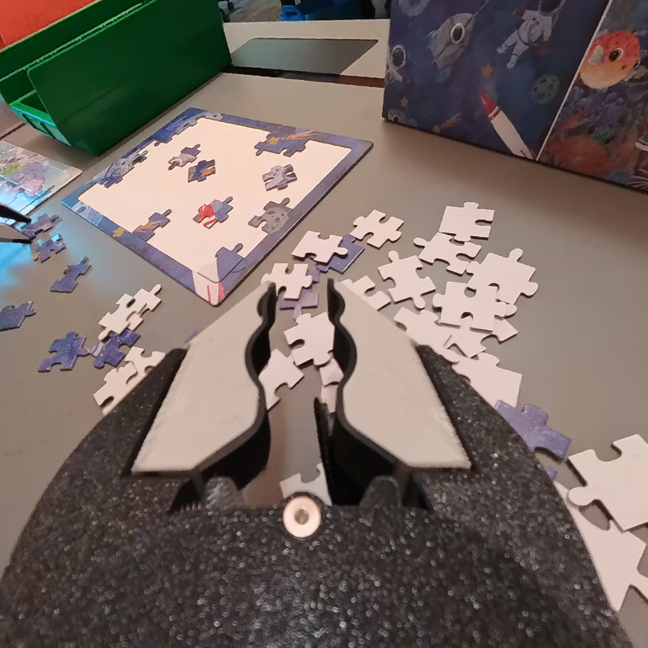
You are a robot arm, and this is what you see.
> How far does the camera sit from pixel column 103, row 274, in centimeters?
27.3
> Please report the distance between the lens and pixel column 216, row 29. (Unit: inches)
17.3
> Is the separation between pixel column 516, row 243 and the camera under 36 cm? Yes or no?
Yes.
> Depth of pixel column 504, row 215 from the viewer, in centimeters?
22.4
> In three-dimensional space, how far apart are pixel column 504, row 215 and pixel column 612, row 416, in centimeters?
13.7
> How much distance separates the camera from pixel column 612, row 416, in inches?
6.0
